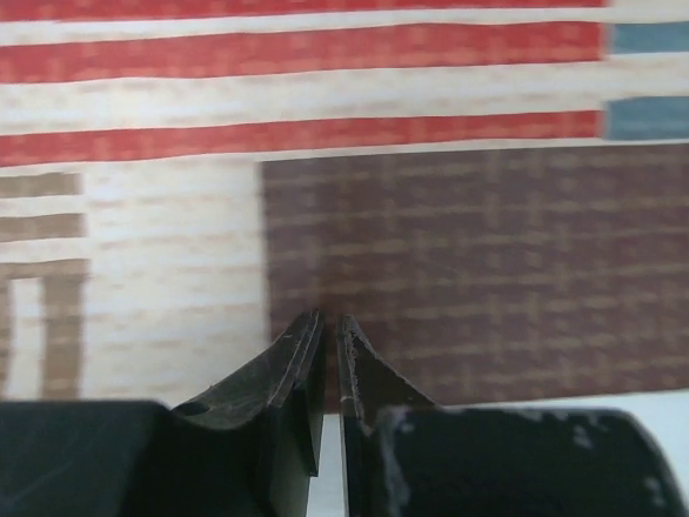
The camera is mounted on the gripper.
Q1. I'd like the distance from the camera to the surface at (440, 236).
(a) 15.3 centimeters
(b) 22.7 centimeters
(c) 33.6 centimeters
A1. a

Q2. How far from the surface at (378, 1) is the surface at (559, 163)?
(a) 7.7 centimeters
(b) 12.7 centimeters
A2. a

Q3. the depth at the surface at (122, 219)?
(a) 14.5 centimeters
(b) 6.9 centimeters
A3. a

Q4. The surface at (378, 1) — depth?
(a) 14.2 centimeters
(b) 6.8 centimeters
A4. a

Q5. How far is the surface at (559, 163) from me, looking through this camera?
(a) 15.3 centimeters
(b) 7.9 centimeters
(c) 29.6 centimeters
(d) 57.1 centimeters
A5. a

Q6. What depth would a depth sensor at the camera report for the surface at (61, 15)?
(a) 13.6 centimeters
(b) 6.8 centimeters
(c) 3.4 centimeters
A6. a

